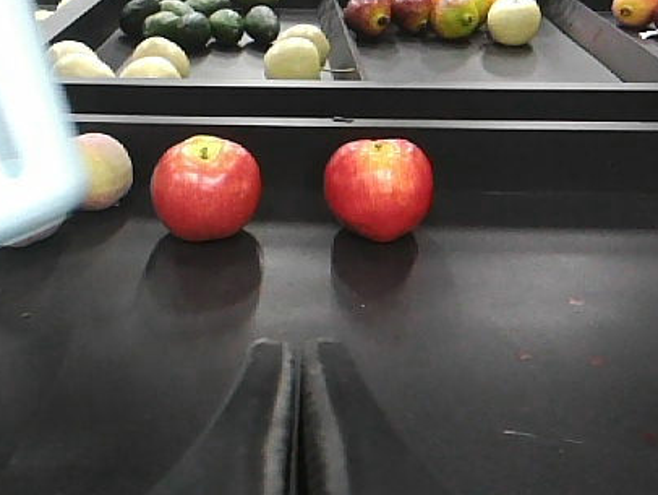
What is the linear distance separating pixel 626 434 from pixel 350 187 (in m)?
0.299

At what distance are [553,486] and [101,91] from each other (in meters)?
0.654

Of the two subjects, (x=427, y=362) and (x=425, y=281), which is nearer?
(x=427, y=362)

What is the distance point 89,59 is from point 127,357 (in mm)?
524

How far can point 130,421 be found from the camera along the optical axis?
0.516m

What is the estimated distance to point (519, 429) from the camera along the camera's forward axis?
520mm

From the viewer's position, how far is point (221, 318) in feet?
2.038

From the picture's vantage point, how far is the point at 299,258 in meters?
0.708

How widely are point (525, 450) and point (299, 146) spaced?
41.2 centimetres

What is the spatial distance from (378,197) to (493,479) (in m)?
0.281

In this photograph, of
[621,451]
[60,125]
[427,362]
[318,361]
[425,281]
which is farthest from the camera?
[425,281]

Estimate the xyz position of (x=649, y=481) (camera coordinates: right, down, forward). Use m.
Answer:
(0.184, 0.134, 0.483)

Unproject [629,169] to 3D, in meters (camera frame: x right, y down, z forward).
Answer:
(0.303, -0.079, 0.826)

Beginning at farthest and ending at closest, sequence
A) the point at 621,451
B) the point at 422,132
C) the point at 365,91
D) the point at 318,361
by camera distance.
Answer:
the point at 365,91 > the point at 422,132 > the point at 621,451 > the point at 318,361

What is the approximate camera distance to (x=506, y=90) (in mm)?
901

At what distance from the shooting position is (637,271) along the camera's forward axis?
70.0 centimetres

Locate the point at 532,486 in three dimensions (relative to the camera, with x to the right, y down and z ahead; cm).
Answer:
(11.6, 13.6, 47.7)

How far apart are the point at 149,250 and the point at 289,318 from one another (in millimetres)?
165

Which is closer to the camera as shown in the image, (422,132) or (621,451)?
(621,451)

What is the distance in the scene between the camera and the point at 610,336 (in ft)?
2.008

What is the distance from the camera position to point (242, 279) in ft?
2.207

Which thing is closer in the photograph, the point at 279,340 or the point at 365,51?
the point at 279,340

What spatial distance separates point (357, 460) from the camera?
0.085 metres
